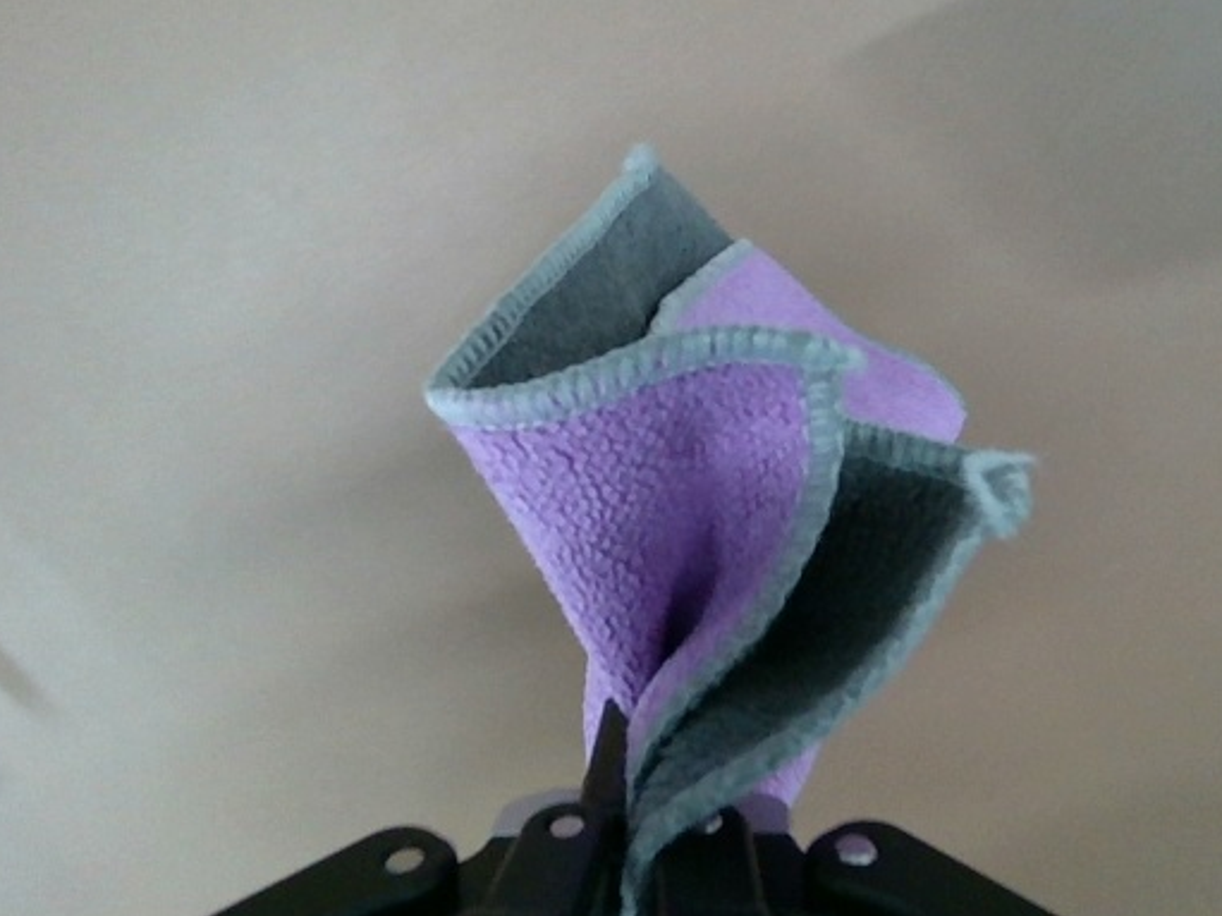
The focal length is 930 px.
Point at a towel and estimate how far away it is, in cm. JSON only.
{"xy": [740, 491], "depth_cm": 13.2}
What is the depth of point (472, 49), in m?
0.395
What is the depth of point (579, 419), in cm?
12.7
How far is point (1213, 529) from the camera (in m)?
0.432
